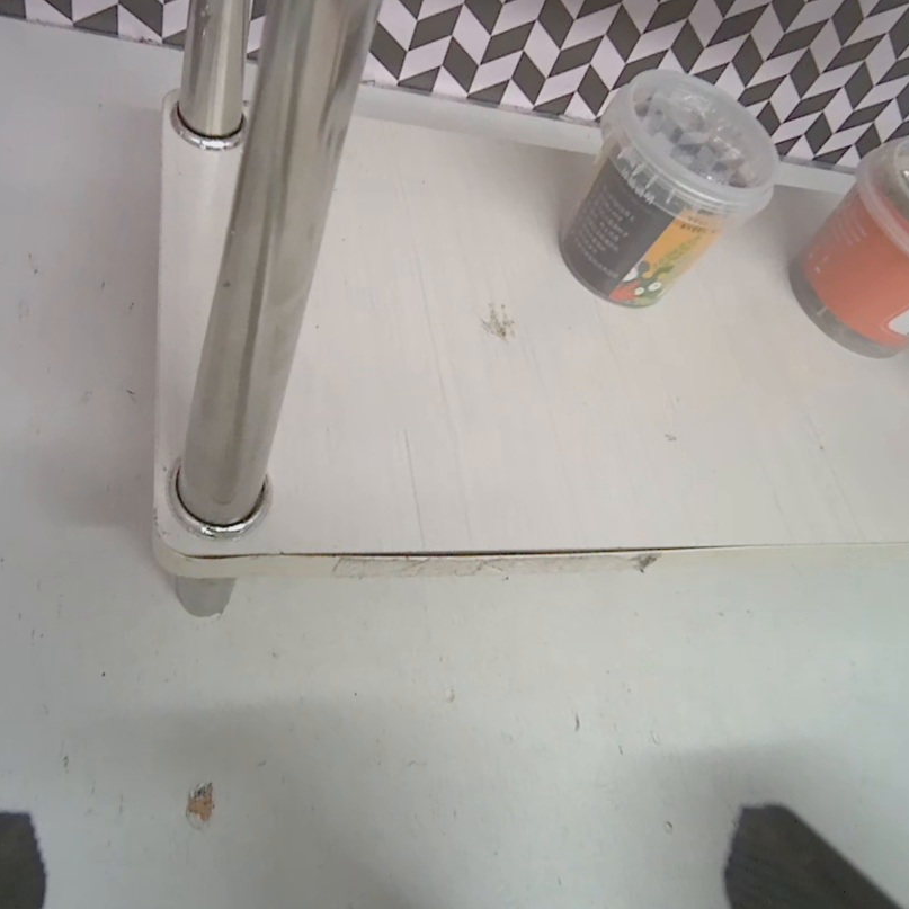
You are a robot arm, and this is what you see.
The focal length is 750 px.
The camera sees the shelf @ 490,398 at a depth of 28.1 centimeters.
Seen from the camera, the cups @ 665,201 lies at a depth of 28.0 centimeters.
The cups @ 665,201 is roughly 6.1 centimeters across.
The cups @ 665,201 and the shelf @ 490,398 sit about 9.4 centimeters from each other.
